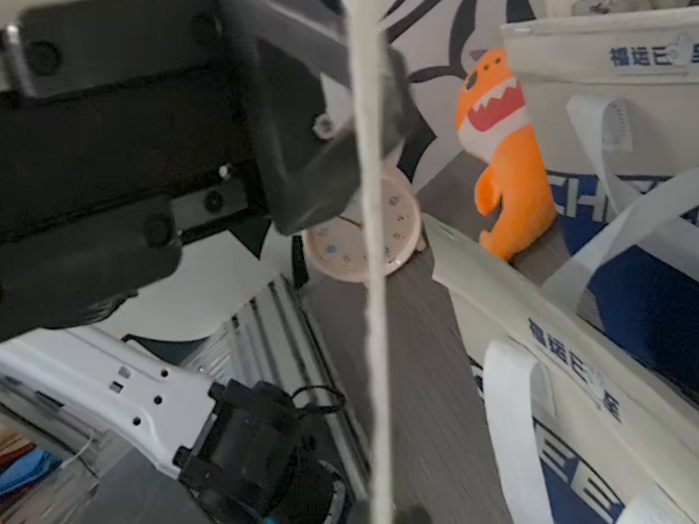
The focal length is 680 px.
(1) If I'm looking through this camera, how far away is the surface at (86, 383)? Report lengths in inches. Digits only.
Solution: 20.1
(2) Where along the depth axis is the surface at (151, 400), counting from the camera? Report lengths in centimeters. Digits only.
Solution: 52.2
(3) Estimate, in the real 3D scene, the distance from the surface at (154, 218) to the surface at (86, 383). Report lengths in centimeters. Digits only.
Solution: 36.0
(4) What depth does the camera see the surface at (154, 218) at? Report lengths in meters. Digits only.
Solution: 0.187
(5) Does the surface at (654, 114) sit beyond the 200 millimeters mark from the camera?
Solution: Yes.
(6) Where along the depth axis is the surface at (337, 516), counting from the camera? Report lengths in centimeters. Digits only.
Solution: 59.2
